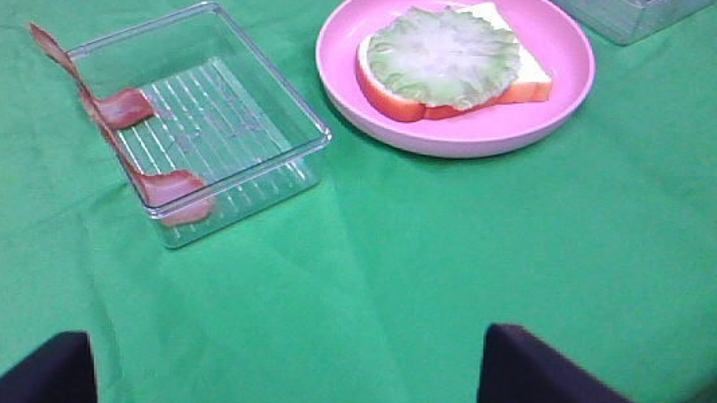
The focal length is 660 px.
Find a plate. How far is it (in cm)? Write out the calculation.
Pixel: (504, 128)
Endpoints: (317, 65), (594, 65)
Apparent span = 594 - 317 = 277 px
Real span ~ 20.8 cm
Distance = focal length * real span / apparent span = 660 * 20.8 / 277 = 49.6 cm
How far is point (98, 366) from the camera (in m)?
0.394
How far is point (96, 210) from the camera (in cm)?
47.3
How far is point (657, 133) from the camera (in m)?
0.492
